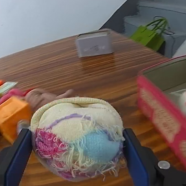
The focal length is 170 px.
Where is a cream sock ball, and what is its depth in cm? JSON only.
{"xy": [76, 139], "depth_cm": 9.3}
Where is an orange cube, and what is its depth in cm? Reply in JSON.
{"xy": [10, 118], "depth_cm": 23.6}
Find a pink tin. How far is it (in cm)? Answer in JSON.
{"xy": [170, 120], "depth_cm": 17.6}
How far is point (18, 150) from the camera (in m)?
0.089
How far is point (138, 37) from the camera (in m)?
1.226
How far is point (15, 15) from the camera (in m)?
1.751
